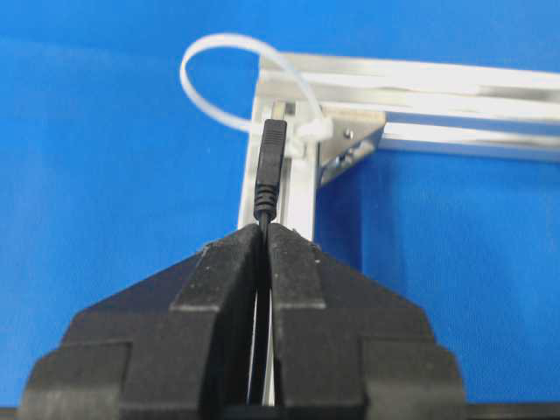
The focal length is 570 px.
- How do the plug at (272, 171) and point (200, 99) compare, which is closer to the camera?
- The plug at (272, 171).
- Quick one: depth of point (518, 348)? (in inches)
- Roughly 8.8 in.
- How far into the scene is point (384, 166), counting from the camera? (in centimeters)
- Roughly 26.6 cm.
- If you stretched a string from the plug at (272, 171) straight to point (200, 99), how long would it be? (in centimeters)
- Roughly 6.9 cm.
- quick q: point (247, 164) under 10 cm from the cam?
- No.
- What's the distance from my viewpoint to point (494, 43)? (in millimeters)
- Roughly 310 mm.
